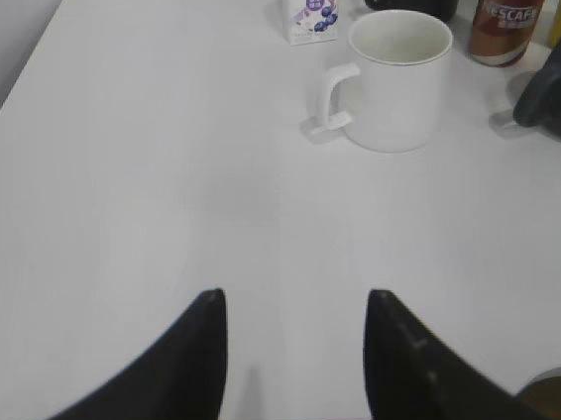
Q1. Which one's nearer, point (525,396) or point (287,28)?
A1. point (525,396)

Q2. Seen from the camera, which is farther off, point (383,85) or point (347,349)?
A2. point (383,85)

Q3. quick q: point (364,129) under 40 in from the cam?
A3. yes

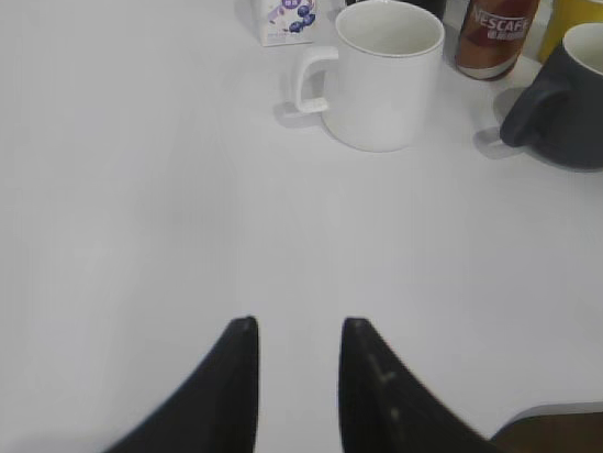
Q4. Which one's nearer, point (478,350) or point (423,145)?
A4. point (478,350)

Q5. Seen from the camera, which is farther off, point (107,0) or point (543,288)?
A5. point (107,0)

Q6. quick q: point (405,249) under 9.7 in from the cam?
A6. no

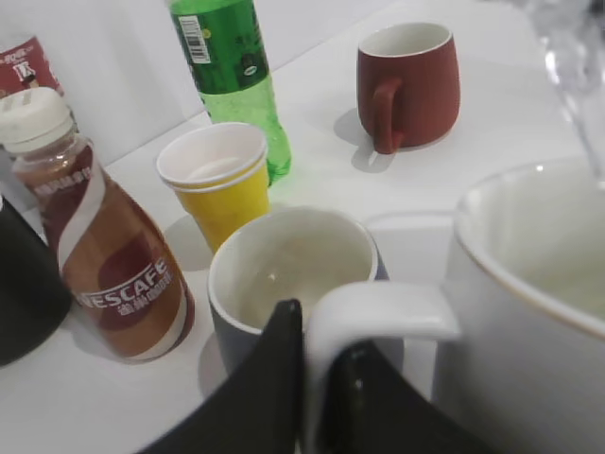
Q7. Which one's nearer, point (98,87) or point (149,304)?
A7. point (149,304)

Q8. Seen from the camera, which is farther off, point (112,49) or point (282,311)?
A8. point (112,49)

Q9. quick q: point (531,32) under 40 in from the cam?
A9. yes

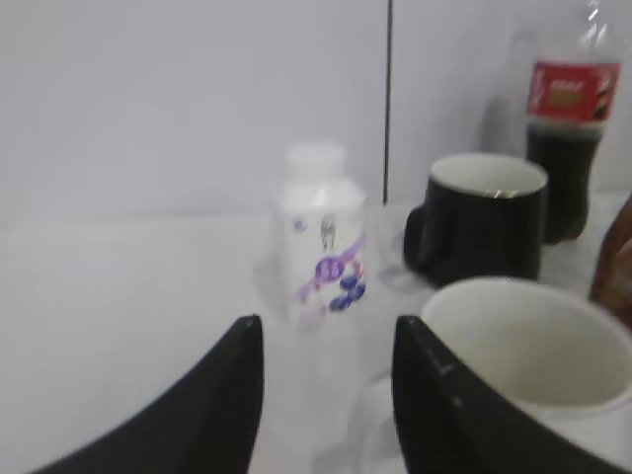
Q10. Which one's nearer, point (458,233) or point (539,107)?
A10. point (458,233)

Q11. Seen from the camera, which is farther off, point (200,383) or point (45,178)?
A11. point (45,178)

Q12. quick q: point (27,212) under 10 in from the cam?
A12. no

